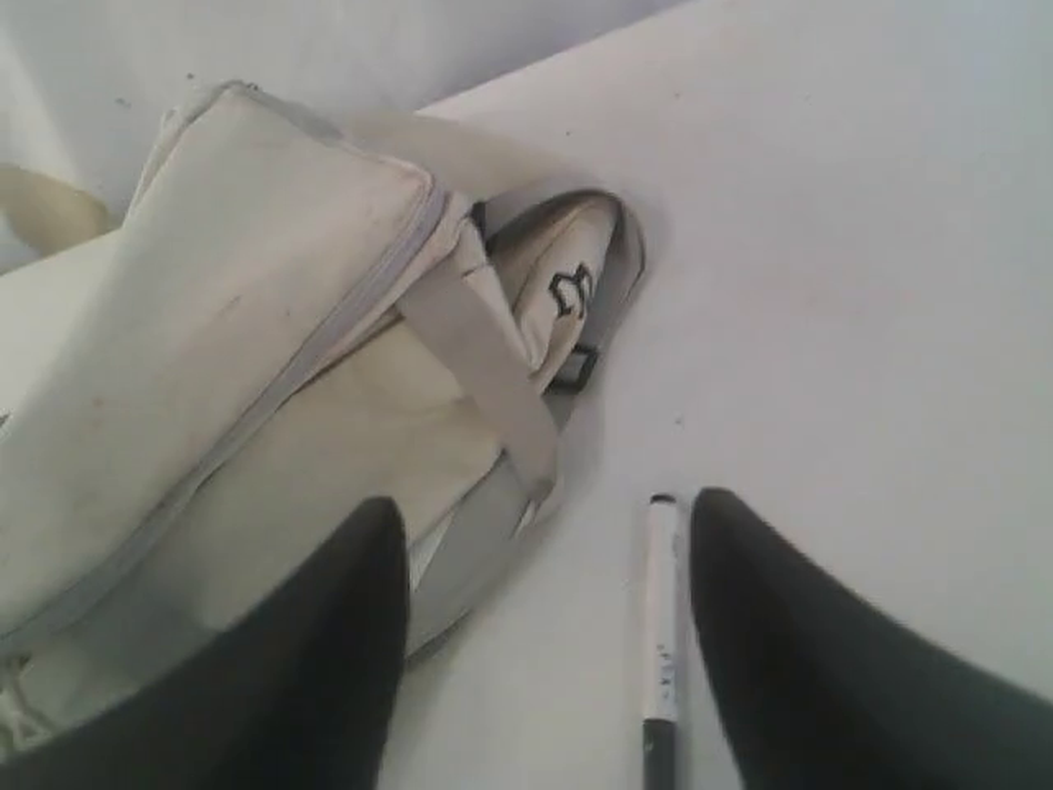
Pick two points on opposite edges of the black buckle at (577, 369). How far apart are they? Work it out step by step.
Real span ≈ 3.1 cm
Edges: (563, 392), (591, 348)
Span in pixels = √((591 - 563)² + (392 - 348)²) = 52 px
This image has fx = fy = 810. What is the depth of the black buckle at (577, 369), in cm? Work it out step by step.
Distance from the camera = focal length × real span / span in pixels = 810 × 3.1 / 52 = 48.3 cm
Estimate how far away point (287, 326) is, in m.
0.397
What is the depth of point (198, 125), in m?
0.460
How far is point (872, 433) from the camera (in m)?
0.394
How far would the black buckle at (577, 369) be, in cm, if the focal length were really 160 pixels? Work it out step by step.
Distance from the camera = focal length × real span / span in pixels = 160 × 3.1 / 52 = 9.5 cm
